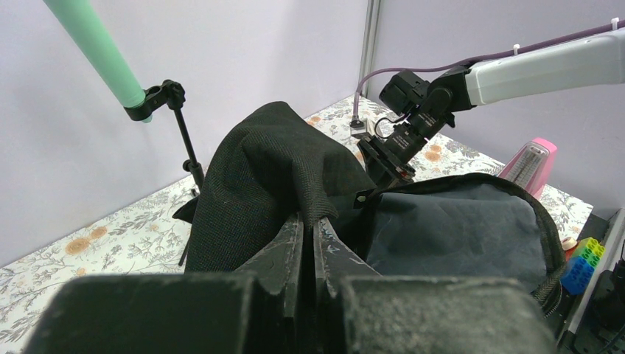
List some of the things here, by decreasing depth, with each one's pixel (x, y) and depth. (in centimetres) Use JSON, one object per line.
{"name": "pink plastic grater", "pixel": [531, 168], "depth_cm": 54.8}
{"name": "black tripod stand", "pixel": [170, 92], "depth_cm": 42.8}

